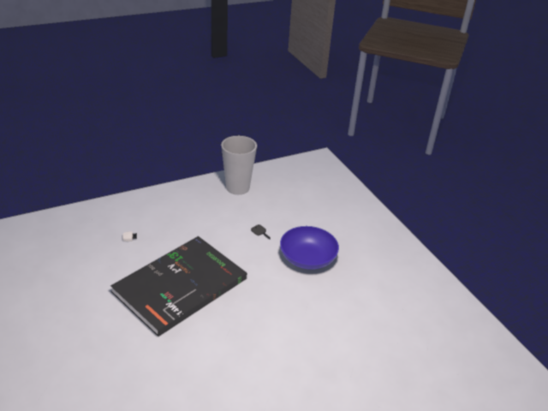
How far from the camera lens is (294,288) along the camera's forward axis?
1.103 meters

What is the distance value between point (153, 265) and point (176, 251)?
5.6 cm

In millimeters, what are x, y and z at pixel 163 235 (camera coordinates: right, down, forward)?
(-221, 61, 1196)

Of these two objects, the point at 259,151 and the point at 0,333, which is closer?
the point at 0,333

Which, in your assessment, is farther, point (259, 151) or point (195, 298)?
point (259, 151)

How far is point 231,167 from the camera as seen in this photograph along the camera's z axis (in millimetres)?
1268

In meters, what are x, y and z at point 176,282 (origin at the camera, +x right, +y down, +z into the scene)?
(-0.174, 0.138, 1.073)

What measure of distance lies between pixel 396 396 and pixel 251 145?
0.603 meters

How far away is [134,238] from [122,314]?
0.194 metres

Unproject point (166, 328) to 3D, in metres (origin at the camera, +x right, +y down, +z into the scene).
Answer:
(-0.179, 0.204, 0.999)

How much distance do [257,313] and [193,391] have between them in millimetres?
188

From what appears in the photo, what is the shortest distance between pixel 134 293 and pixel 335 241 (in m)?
0.391

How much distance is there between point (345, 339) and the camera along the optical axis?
3.332ft

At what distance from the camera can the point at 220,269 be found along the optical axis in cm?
110.7

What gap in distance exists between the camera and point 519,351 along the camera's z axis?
1.019 m

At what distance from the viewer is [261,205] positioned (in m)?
1.292

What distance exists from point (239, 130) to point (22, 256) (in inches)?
74.94

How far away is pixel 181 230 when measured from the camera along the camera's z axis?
3.974ft

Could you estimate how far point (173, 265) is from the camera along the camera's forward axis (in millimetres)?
1107

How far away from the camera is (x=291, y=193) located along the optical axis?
4.371 ft
